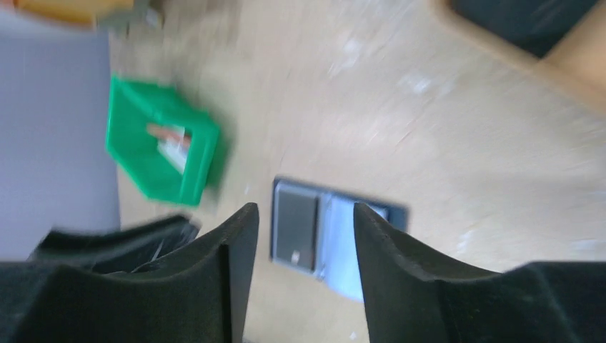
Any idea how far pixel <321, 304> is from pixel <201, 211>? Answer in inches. 9 in
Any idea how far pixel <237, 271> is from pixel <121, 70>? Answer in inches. 25 in
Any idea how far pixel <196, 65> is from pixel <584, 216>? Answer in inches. 18 in
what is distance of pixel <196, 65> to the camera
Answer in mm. 436 mm
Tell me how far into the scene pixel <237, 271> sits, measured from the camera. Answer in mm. 99 mm
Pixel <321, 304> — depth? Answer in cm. 35 cm
